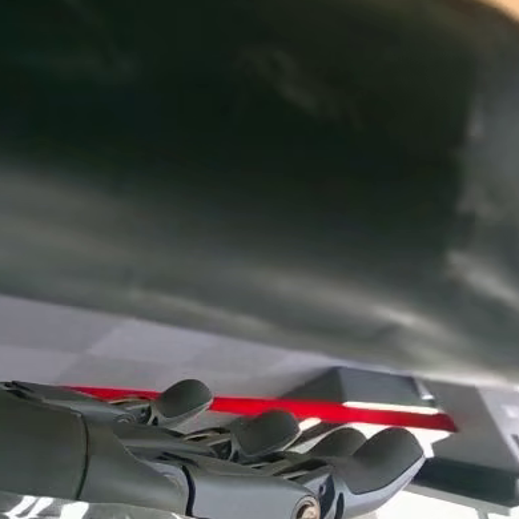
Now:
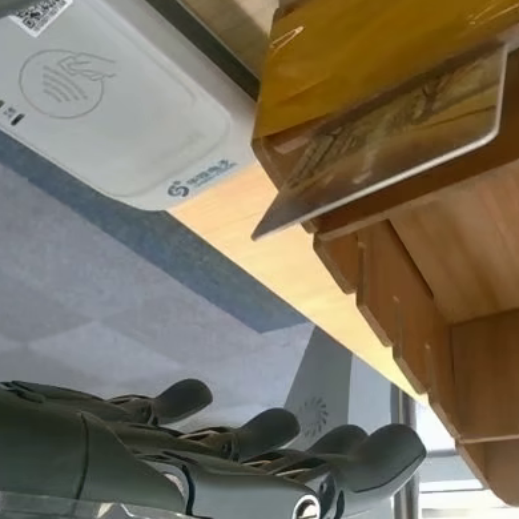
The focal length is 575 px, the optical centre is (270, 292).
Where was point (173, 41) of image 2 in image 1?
out of view
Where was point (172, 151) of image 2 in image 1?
out of view
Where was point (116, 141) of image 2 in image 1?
out of view
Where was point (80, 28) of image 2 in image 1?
out of view
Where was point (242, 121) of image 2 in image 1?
out of view
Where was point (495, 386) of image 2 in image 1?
out of view
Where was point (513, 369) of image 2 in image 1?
out of view
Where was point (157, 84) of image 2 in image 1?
out of view
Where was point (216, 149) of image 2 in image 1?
out of view
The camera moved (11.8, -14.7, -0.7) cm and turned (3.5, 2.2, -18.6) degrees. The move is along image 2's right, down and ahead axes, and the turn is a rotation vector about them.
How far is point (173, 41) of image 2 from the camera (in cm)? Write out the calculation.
Match in image 1: out of view, so can't triangulate
Estimated depth ≈ 19.6 cm
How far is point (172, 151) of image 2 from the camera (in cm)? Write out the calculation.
Match in image 1: out of view, so can't triangulate
Estimated depth ≈ 23.3 cm
